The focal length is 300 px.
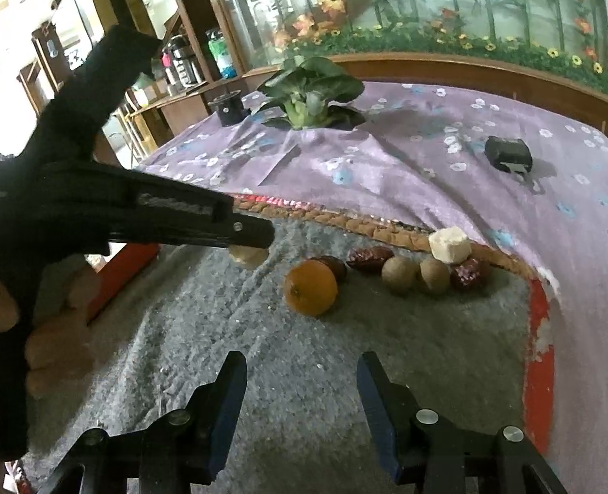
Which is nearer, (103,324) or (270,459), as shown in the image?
(270,459)

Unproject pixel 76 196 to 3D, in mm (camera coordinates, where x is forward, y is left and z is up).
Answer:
(72, 70, 18)

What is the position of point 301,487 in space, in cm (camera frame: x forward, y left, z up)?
(11.2, 0.1, -11.7)

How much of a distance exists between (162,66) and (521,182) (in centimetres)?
227.6

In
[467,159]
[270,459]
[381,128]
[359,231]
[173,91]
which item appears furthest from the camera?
[173,91]

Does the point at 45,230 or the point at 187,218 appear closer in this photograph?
the point at 45,230

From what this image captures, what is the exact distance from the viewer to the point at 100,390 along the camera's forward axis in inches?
6.85

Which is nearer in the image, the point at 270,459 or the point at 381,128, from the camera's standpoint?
the point at 270,459

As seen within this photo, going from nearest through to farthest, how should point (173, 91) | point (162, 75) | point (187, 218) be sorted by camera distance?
point (187, 218) < point (173, 91) < point (162, 75)

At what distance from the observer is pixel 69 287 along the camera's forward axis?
0.099m

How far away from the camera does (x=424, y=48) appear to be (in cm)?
96.2

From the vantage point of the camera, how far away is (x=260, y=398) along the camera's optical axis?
0.154 metres

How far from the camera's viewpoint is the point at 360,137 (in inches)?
14.24

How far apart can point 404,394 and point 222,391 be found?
0.194ft

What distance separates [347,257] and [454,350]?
0.101m

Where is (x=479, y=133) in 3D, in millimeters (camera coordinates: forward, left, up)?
(340, -240, 164)

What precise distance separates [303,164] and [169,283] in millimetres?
203

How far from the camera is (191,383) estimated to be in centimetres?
16.9

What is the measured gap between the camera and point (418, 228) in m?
0.220

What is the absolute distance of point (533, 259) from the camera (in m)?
0.178

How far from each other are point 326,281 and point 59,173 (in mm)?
147

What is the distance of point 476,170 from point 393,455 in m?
0.301

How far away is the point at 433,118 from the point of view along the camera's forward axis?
394 mm
